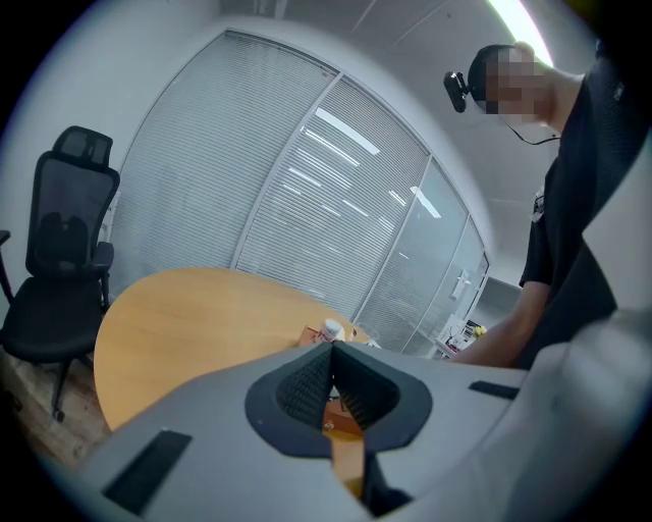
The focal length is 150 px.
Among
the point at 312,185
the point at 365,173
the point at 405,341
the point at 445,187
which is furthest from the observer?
the point at 405,341

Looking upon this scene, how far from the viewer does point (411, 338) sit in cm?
177.4

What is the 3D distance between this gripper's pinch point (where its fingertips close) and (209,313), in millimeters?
490

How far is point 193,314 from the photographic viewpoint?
0.354m

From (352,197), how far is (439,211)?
1.057m

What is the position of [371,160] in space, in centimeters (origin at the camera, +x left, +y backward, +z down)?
(-32.6, -101.1, -75.7)

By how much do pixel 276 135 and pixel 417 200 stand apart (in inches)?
49.11

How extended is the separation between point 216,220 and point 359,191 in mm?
970

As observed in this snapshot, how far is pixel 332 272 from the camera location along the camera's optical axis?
1.146 metres

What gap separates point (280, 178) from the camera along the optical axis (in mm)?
861

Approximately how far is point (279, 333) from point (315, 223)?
725mm

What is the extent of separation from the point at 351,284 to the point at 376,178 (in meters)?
0.858

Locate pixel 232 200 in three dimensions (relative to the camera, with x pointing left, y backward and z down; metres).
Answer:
(0.571, -0.804, -0.367)

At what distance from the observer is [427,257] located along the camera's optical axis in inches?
57.63

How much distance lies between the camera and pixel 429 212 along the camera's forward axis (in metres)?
1.327

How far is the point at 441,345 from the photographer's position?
43.99 inches

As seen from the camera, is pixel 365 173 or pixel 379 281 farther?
pixel 379 281

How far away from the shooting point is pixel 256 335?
0.424 meters

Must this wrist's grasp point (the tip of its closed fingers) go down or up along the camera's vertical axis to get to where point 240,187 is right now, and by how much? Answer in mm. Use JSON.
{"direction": "up", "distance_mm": 500}

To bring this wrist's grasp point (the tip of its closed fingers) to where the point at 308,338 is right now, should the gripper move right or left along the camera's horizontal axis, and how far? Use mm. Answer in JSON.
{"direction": "left", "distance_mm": 66}

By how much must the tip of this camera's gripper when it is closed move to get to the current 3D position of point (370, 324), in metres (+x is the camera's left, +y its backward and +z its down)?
(-0.411, -1.320, 0.574)

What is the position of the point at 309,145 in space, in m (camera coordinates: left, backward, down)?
(0.121, -0.852, -0.751)

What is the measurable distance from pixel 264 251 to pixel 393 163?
1.203 metres

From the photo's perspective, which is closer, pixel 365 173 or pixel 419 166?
pixel 365 173

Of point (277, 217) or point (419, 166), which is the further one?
point (419, 166)

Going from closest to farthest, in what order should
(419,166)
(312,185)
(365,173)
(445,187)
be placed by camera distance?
(312,185)
(365,173)
(419,166)
(445,187)

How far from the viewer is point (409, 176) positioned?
3.785 ft
